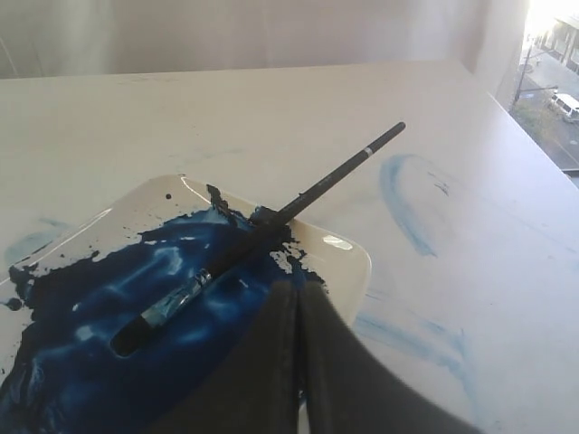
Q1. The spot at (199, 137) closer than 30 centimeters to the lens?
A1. No

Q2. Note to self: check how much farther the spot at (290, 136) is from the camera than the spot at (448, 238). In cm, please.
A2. 15.8 centimeters

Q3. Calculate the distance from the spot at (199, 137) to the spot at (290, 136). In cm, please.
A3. 10.9 centimeters

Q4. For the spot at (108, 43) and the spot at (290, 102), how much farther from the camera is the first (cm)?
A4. 15.2 centimeters

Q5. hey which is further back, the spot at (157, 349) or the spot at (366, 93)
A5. The spot at (366, 93)

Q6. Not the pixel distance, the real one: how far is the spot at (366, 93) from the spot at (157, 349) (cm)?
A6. 45.6 centimeters

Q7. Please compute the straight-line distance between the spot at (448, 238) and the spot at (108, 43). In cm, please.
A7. 65.4 centimeters

